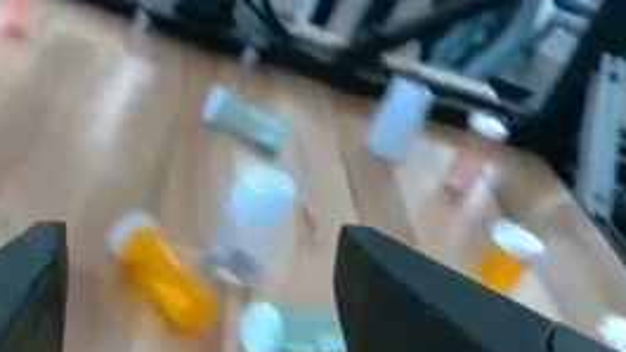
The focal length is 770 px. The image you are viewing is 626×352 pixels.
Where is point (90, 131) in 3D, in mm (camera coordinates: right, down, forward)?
(-151, -30, 506)

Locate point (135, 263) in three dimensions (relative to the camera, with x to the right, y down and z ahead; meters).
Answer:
(-0.090, 0.045, 0.384)

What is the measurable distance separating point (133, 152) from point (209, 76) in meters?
0.189

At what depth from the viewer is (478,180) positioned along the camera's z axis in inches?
26.26

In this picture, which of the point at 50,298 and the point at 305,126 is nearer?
the point at 50,298

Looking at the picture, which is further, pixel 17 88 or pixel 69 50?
pixel 69 50

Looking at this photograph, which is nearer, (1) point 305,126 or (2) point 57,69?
(2) point 57,69

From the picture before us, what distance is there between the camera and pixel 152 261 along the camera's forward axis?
383 millimetres

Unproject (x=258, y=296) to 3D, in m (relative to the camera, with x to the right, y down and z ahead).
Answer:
(-0.031, 0.065, 0.425)

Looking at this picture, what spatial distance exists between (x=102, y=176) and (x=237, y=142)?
0.139 metres

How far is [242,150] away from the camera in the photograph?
57.1 cm

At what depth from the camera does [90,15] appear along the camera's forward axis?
698 mm

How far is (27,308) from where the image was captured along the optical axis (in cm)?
7.5

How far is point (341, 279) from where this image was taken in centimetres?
10.8

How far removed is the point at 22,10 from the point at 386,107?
311 mm

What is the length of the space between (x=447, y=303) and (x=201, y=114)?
52.6cm

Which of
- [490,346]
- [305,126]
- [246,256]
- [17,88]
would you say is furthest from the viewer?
[305,126]

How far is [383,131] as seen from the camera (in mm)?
659

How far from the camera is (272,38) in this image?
754mm

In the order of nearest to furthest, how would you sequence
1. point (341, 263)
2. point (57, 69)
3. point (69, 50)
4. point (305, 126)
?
point (341, 263) < point (57, 69) < point (69, 50) < point (305, 126)

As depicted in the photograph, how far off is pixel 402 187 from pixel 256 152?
0.123m

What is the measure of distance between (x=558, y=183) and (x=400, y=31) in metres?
0.201

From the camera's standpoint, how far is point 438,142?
2.457ft
